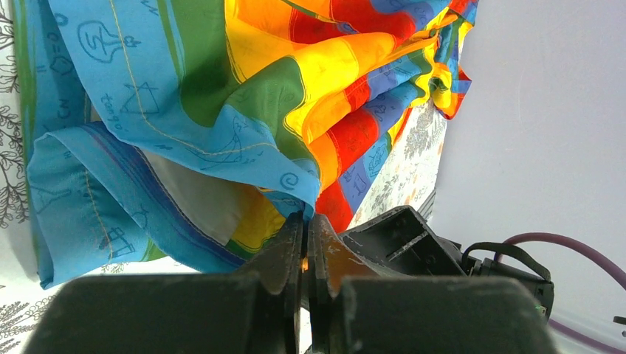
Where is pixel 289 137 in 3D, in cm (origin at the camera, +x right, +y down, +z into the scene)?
(-1.3, -2.2, 16.2)

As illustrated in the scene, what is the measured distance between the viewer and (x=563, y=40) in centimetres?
60.4

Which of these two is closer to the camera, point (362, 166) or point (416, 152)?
point (362, 166)

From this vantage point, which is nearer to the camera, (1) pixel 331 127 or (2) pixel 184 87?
(2) pixel 184 87

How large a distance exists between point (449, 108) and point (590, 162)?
0.341m

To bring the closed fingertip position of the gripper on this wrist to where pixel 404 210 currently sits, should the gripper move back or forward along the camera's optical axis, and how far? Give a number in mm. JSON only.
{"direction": "forward", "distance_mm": 74}

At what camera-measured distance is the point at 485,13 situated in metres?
0.655

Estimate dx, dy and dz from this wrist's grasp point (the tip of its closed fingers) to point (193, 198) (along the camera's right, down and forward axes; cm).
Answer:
(-6.2, -0.9, 1.9)

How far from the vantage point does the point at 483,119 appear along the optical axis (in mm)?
734

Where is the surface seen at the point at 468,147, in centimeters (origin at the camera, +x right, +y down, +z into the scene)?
(37.9, -8.2, 77.8)

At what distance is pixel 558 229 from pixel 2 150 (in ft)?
3.055

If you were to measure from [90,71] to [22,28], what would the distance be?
24mm

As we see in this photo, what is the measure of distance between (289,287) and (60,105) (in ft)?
0.435

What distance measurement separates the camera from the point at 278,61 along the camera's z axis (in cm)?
17.5

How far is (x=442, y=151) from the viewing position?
817mm

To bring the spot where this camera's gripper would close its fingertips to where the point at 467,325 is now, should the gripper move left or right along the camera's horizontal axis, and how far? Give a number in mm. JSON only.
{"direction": "right", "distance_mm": 17}

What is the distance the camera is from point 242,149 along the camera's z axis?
0.474 ft

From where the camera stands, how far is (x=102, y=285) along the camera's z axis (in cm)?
3.2

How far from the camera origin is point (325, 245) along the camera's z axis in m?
0.098

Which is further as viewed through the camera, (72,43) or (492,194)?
(492,194)

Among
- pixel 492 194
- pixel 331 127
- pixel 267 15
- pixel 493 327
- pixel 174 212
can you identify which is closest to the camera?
pixel 493 327

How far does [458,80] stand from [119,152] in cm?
60.8

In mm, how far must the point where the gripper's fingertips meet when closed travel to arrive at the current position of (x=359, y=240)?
50

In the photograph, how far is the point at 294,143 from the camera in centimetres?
16.1

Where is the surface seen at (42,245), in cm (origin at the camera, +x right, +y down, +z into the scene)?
(-11.9, 2.8, 13.8)

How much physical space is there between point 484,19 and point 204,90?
0.706m

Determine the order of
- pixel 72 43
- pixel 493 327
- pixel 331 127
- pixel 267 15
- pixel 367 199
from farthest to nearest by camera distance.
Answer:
pixel 367 199 → pixel 331 127 → pixel 267 15 → pixel 72 43 → pixel 493 327
